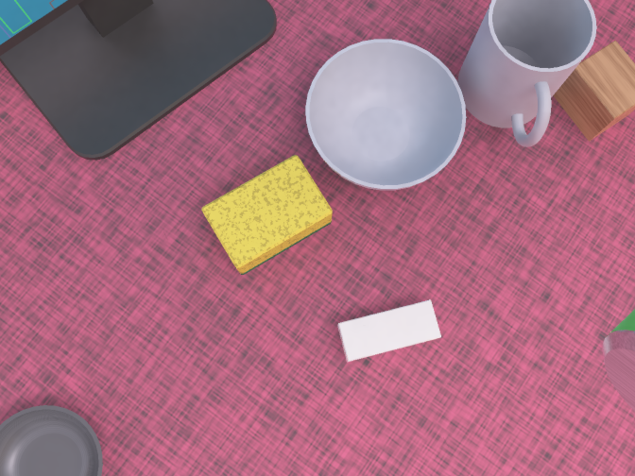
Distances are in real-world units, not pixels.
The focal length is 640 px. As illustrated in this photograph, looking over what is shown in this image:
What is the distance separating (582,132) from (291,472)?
0.39 metres

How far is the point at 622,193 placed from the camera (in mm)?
562

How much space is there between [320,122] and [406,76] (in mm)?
88

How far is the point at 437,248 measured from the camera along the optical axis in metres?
0.55

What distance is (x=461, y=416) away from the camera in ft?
1.71

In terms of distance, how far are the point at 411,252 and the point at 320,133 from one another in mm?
128

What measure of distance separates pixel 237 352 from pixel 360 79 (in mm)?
257

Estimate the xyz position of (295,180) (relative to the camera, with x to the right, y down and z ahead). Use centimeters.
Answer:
(-1.8, -4.7, 52.6)

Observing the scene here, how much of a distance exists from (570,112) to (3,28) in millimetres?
468

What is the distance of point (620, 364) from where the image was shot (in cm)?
21.9

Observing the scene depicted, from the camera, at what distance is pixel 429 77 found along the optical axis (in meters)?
0.55

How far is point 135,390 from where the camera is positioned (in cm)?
52.5

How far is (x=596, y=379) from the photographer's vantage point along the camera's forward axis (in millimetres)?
527

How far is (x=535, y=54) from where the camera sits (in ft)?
1.90

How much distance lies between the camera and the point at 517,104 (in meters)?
0.53

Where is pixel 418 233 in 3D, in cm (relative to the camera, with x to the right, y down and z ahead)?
(8.7, -0.4, 55.4)

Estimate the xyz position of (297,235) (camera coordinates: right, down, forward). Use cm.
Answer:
(-1.6, -0.2, 52.4)
